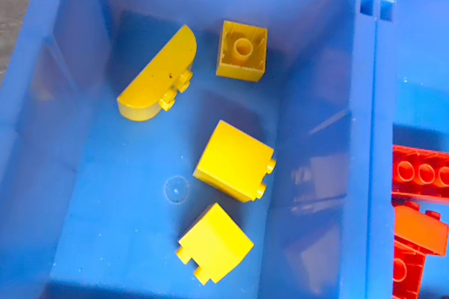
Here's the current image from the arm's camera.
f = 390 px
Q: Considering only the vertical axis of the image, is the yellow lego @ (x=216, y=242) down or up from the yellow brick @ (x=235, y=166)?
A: down
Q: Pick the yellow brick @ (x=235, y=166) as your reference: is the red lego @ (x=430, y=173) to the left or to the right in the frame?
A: right
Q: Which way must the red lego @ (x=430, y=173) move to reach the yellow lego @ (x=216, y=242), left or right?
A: left
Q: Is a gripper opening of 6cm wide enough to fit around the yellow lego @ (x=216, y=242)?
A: yes
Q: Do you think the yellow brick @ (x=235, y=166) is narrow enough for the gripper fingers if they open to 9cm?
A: yes
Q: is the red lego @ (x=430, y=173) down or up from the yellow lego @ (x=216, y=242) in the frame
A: up
